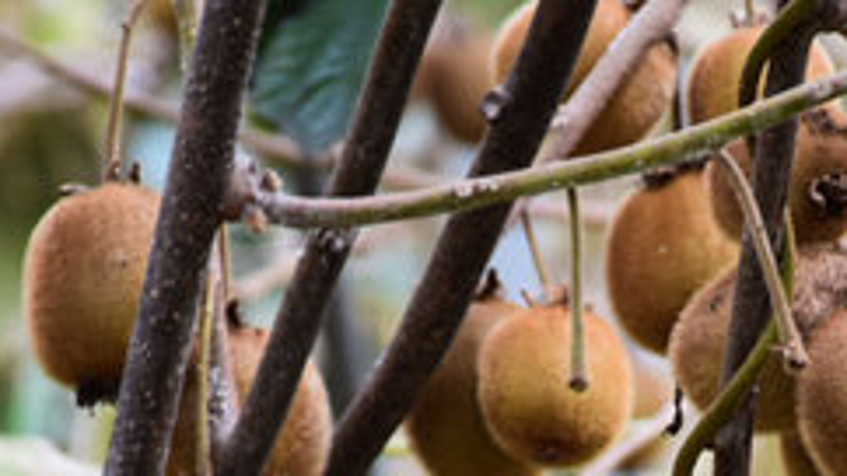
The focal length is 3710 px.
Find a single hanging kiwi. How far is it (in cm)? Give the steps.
Location: (89, 285)
Edge pixels: (78, 400), (106, 183)
Size in pixels = √((106 − 78)² + (400 − 183)²) = 219 px
Real size ≈ 5.9 cm
Distance from the camera = focal length × real size / size in pixels = 3710 × 5.9 / 219 = 99.9 cm
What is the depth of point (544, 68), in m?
0.99
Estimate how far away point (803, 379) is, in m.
0.96
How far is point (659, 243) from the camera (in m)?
1.05
